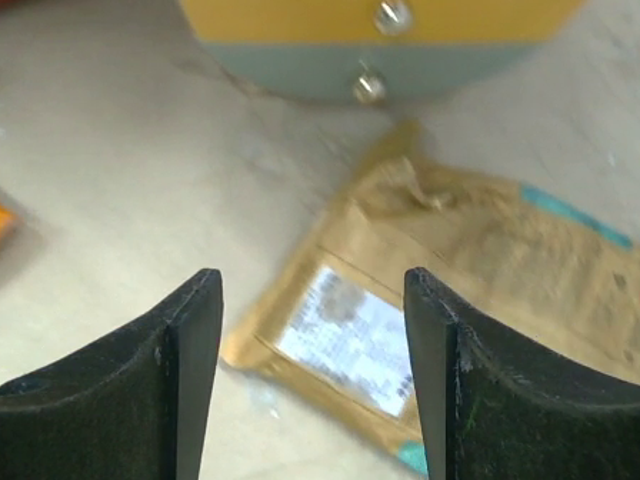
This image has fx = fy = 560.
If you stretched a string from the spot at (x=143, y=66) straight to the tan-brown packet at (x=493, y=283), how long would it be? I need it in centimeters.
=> around 30.4 centimetres
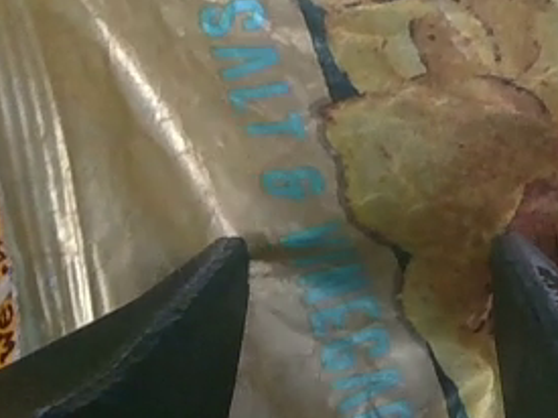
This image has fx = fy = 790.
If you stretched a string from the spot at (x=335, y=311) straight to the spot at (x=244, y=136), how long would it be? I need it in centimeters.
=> around 3.2 centimetres
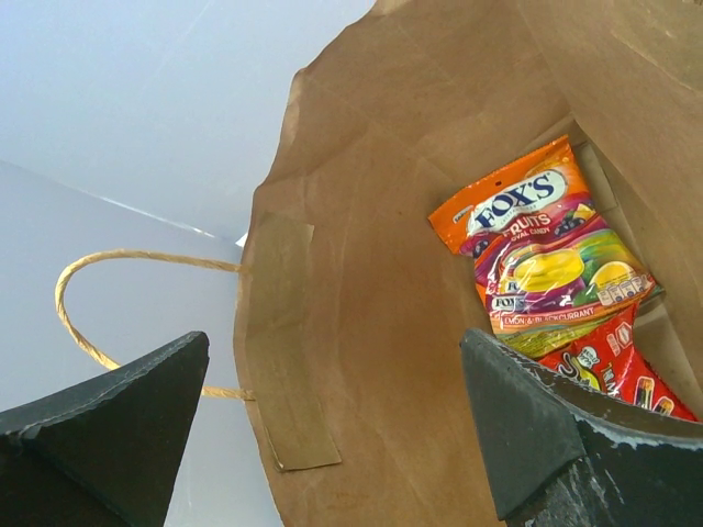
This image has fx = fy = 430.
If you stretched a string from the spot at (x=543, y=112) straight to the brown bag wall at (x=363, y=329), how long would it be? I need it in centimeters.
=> around 22.4 centimetres
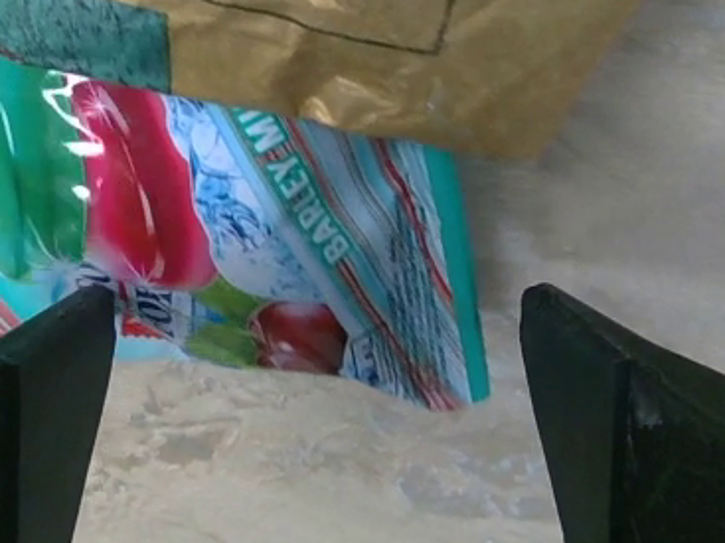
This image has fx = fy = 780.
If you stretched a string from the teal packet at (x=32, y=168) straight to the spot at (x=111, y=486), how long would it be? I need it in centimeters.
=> around 13.8 centimetres
